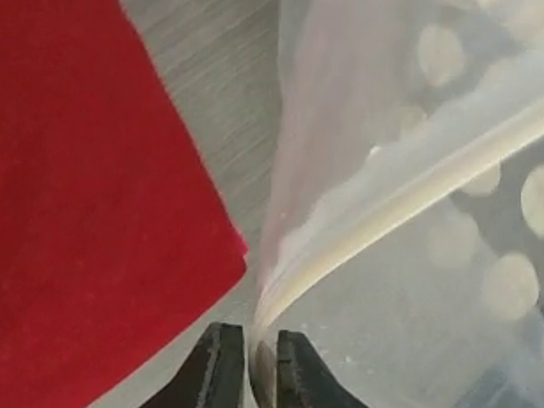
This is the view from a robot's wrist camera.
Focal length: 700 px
**In this picture, how far from the camera is pixel (93, 59)?
1: 164 millimeters
2: 104 millimeters
3: 259 millimeters
4: 408 millimeters**
3

**How far does pixel (31, 378) lie from the point of view of this shot?
1: 402 millimeters
2: 261 millimeters
3: 949 millimeters
4: 617 millimeters**
2

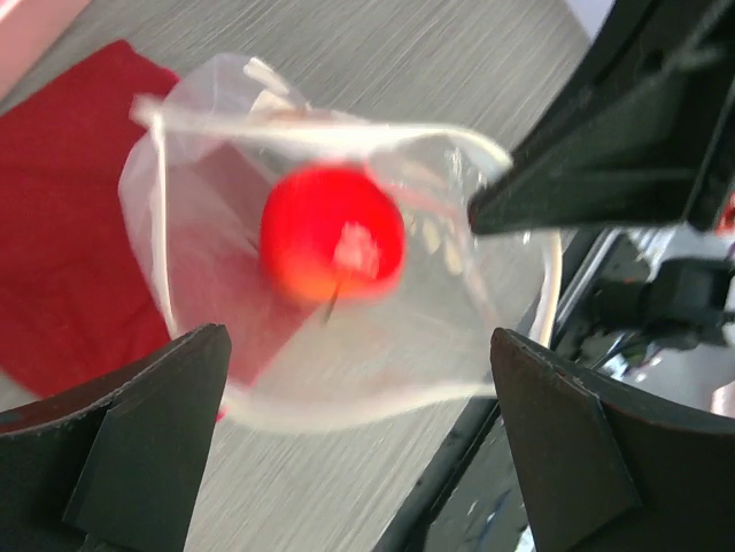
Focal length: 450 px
**In this picture, how far from the camera is pixel (552, 521)?
1: 101 millimeters
2: 64 millimeters**
1

**How far does pixel (660, 470) lie from the point of view of this shot?
1: 313 millimeters
2: 687 millimeters
3: 65 millimeters
4: 142 millimeters**
3

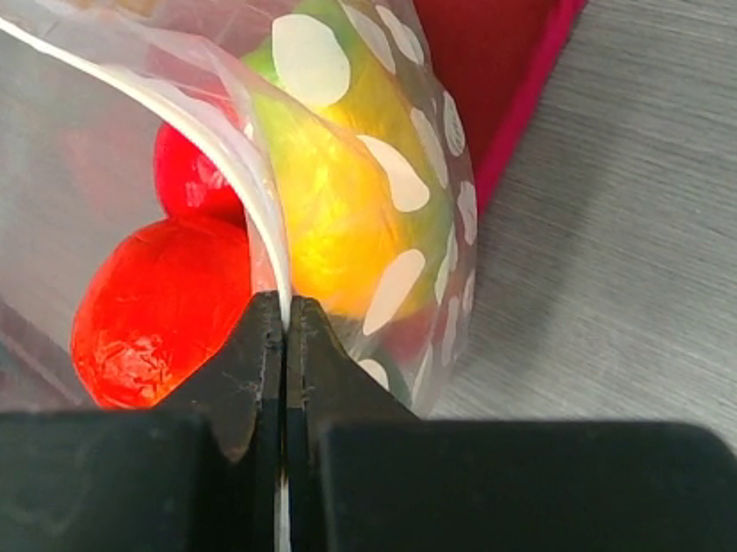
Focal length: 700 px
**In this picture, how far from the camera is pixel (404, 139)?
1: 97 millimeters
2: 189 millimeters
3: 368 millimeters**
2

**How far does pixel (656, 255) lie from the point of view of this shot?
1: 323 millimeters
2: 185 millimeters
3: 983 millimeters
4: 564 millimeters**
1

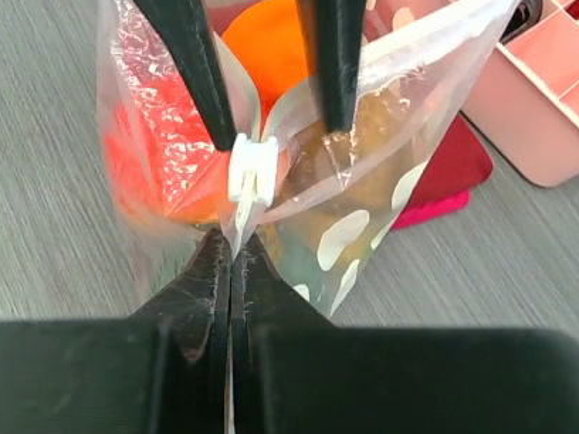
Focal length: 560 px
**In this picture, how far from the camera is pixel (497, 165)?
1: 494 millimeters
2: 1049 millimeters
3: 4734 millimeters
4: 2228 millimeters**
1

**How far does pixel (467, 23) lie from the point of view of this shot?
1: 64 millimeters
2: 100 millimeters
3: 155 millimeters**
3

